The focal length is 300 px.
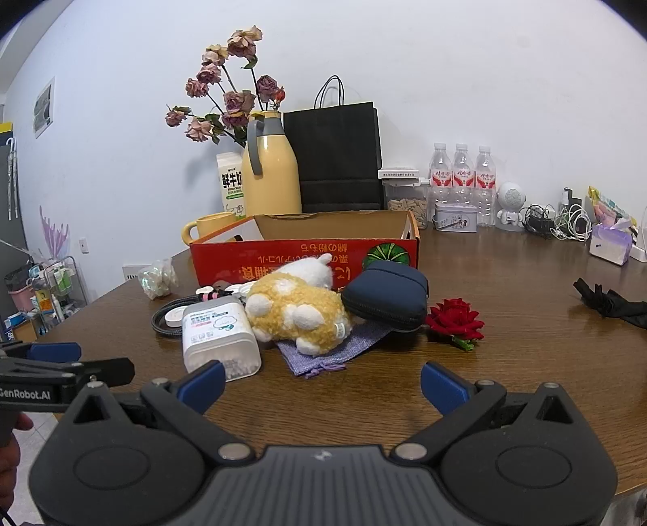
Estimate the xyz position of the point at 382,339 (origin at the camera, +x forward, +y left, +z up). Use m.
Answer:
(0.285, -0.057, -0.046)

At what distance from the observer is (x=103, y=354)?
284mm

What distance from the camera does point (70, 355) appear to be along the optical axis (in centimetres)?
20.1

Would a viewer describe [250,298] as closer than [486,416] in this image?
No

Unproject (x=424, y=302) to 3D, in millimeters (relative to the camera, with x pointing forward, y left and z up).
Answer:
(241, -84, -8)

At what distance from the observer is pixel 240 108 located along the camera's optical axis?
62.8cm

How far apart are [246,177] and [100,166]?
105.6 centimetres

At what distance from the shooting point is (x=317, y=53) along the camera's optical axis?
0.685 metres

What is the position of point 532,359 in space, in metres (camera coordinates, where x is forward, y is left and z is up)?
(0.226, -0.194, -0.062)

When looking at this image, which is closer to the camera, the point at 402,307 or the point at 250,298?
the point at 402,307

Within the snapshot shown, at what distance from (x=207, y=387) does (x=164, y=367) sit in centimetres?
19.4

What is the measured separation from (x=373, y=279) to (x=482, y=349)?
0.406 ft

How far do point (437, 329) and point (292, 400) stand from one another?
140 millimetres

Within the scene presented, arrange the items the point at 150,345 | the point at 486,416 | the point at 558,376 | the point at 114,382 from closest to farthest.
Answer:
the point at 486,416 → the point at 114,382 → the point at 558,376 → the point at 150,345

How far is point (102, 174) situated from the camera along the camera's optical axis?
1.079 meters

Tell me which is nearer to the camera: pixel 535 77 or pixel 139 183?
pixel 535 77

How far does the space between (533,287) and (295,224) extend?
0.458 metres

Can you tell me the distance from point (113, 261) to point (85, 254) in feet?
1.049

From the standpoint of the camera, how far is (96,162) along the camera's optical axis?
1.063 metres

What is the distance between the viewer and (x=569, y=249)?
51.6cm

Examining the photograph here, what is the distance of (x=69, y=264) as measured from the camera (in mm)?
1358

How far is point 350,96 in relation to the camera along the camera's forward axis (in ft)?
2.381

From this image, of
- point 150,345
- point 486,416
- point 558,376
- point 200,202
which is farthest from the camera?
point 200,202
